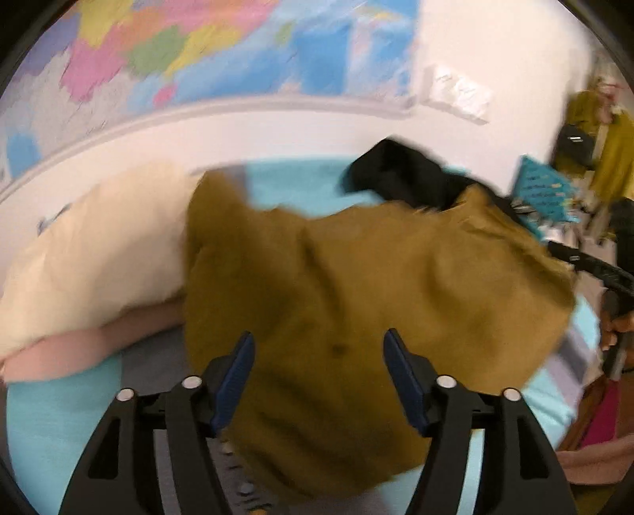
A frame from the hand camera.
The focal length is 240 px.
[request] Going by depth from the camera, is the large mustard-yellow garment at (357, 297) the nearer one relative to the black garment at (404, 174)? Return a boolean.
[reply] true
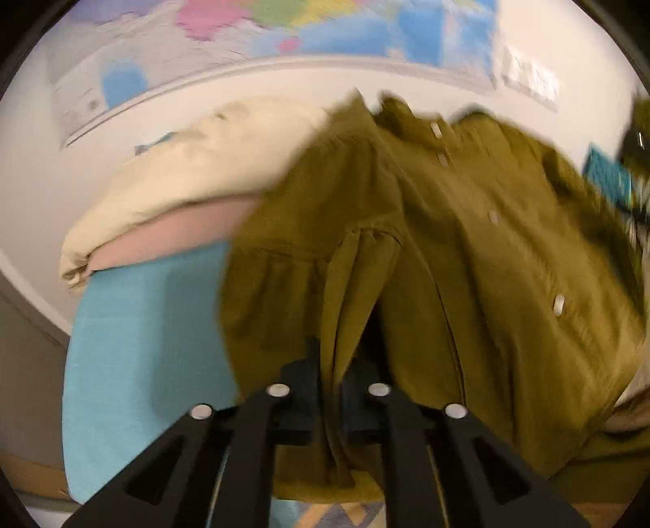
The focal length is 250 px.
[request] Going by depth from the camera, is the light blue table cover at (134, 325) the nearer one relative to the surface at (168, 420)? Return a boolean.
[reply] false
